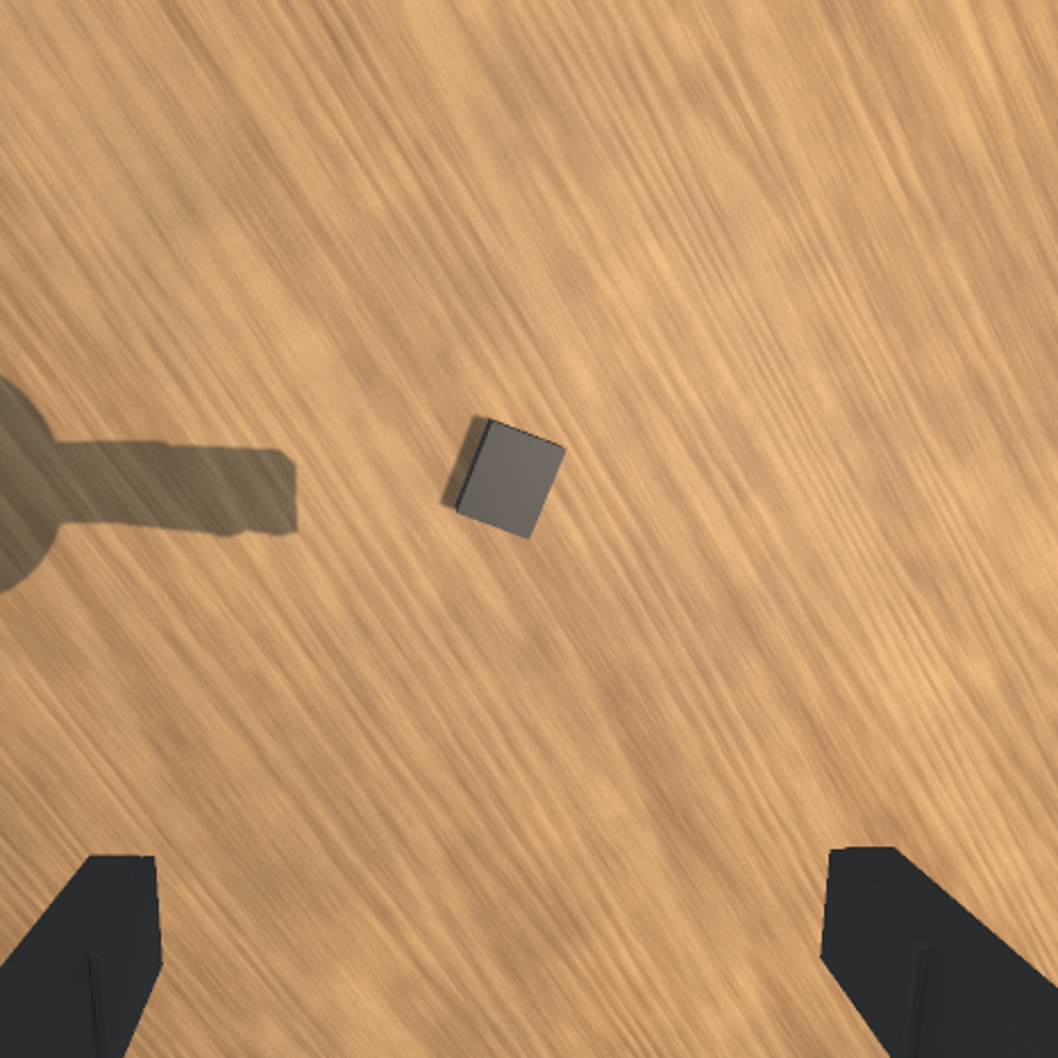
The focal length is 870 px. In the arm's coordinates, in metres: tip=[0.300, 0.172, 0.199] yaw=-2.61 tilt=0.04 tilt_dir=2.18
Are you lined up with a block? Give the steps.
Block: at (509, 477)
Going straight down, the gripper lands at: (436, 532)
Error right in the picture ~ 0.026 m
Error up in the picture ~ 0.023 m
Picture right, in the arm's axes = (cos(yaw), sin(yaw)) = (cos(-2.61), sin(-2.61)) = (-0.862, -0.507)
Picture up, in the arm's axes = (-sin(yaw), cos(yaw)) = (0.507, -0.862)
Move = error right * picture right + error up * picture up = 0.026 * (-0.862, -0.507) + 0.023 * (0.507, -0.862) = (-0.011, -0.033) m
Target = tip + move = (0.300, 0.172) + (-0.011, -0.033) = (0.289, 0.139) m
Length of the move = sqrt((-0.011)**2 + (-0.033)**2) = 0.035 m
Lined up (within 0.02 m)? 0.035 >= 0.02, so no
